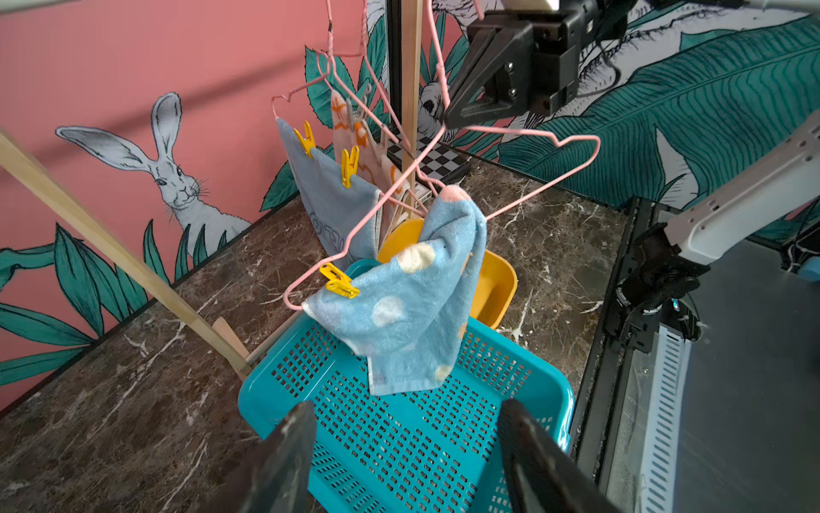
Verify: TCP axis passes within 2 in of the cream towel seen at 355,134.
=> No.
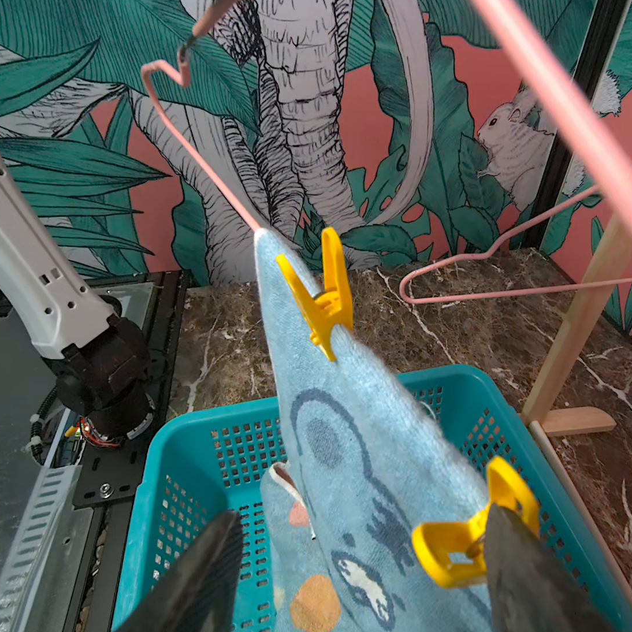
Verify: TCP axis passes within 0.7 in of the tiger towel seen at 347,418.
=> No.
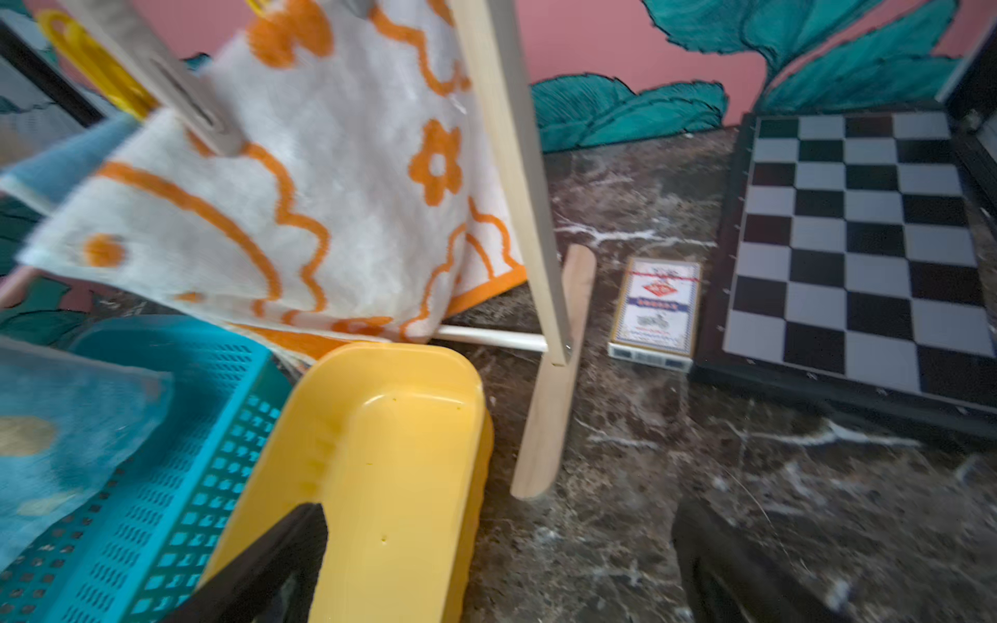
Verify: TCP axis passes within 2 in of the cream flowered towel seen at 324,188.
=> No.
